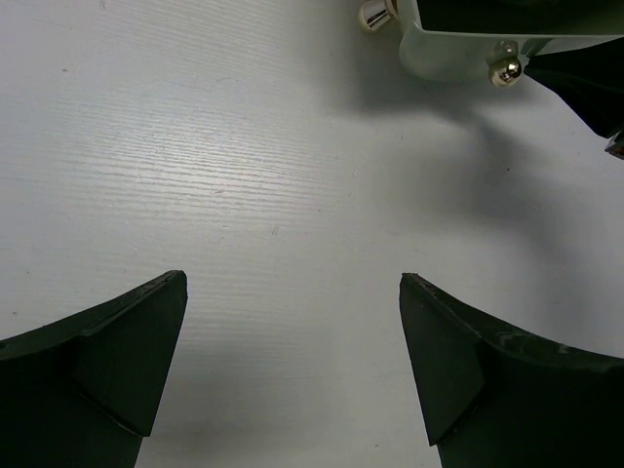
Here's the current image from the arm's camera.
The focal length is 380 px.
1. Say how far the spot at pixel 479,90 is from the spot at pixel 446,197.
(A) 6.4 centimeters
(B) 11.1 centimeters
B
2. Distance, the spot at pixel 215,205 to the spot at pixel 451,176?
(A) 9.7 centimeters
(B) 21.0 centimeters
B
3. Is the spot at pixel 446,197 more in the foreground than the spot at pixel 291,439?
(A) No
(B) Yes
A
4. How far is the spot at pixel 451,176 from where the picture was taken?
(A) 17.0 centimeters
(B) 34.2 centimeters
(C) 8.4 centimeters
B
5. Checking: how far is the spot at pixel 147,341 from my camera right now?
(A) 11.4 centimeters
(B) 5.6 centimeters
(C) 23.6 centimeters
A
6. How far away does the spot at pixel 479,90 sit from the point where this was shot?
(A) 91.8 centimeters
(B) 35.7 centimeters
(C) 147.2 centimeters
(D) 57.3 centimeters
B
